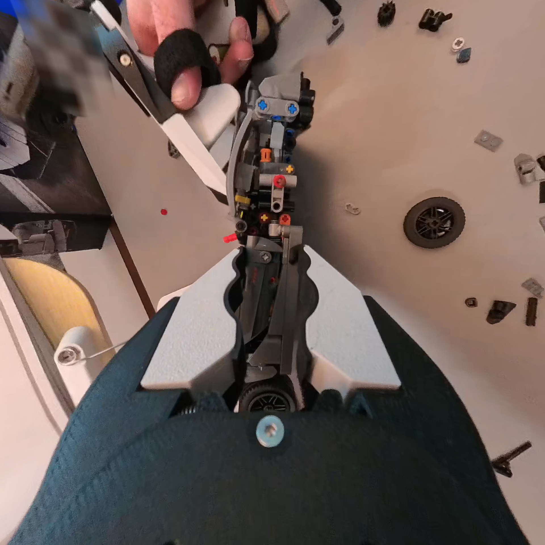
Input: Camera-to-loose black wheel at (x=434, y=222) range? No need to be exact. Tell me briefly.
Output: 0.20 m, roughly.
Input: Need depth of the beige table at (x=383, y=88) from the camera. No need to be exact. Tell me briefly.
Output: Somewhere near 0.20 m.
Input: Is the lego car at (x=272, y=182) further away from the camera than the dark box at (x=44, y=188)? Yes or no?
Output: no
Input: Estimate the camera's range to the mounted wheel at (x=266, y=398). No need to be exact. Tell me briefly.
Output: Close to 0.15 m.
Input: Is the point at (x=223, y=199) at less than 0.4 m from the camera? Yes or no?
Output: yes
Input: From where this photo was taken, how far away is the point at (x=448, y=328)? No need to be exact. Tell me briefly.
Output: It's about 0.22 m away.
